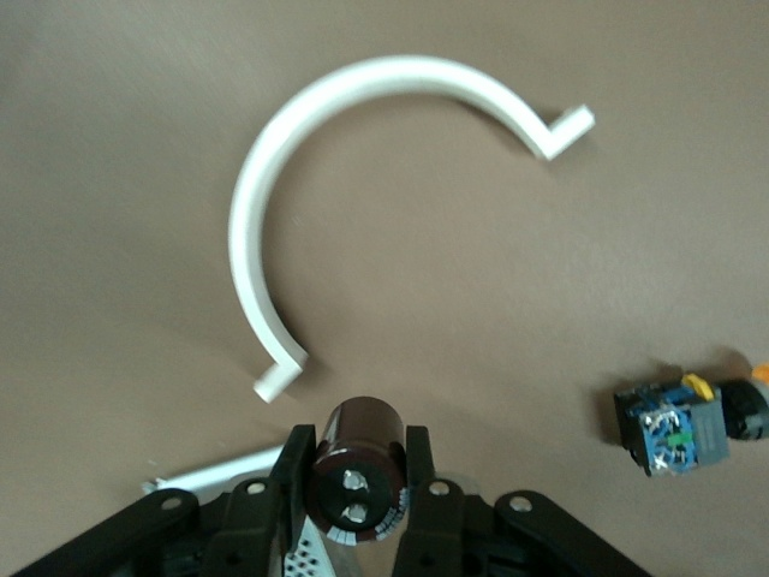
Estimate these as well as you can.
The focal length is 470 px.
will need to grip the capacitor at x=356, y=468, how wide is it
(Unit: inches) 1 in
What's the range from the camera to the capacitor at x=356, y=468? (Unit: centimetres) 13 cm
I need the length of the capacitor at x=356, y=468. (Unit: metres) 0.05 m
